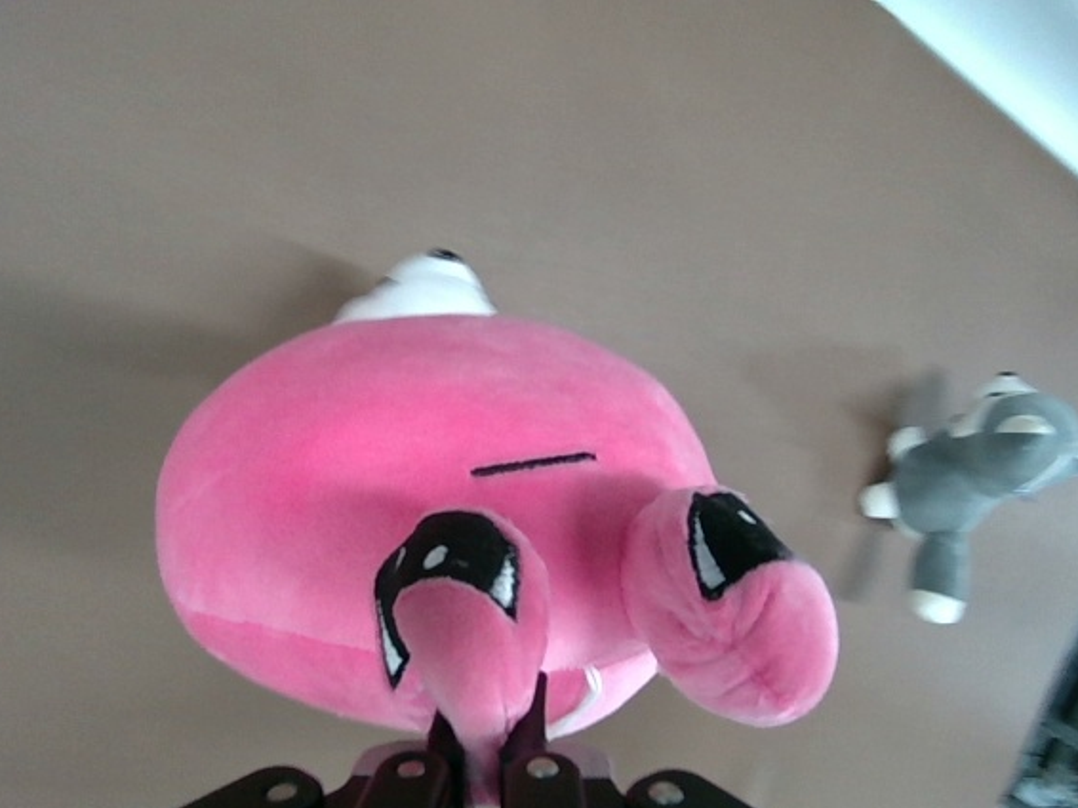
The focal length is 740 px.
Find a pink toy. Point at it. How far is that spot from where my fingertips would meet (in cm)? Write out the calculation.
Where the fingertips would meet: at (494, 742), depth ~ 16.4 cm
Pink toy: at (376, 469), depth ~ 18.4 cm
Forward = object depth - fingertip depth = 18.4 - 16.4 = 2.0 cm
Right of the fingertips ~ -3.1 cm
Down from the fingertips ~ -6.1 cm
Distance = sqrt(forward**2 + right**2 + down**2) = sqrt(2.0**2 + (-3.1)**2 + (-6.1)**2) = 7.1 cm
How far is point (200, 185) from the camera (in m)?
0.50
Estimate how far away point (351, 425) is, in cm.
18.8
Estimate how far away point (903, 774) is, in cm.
99.4
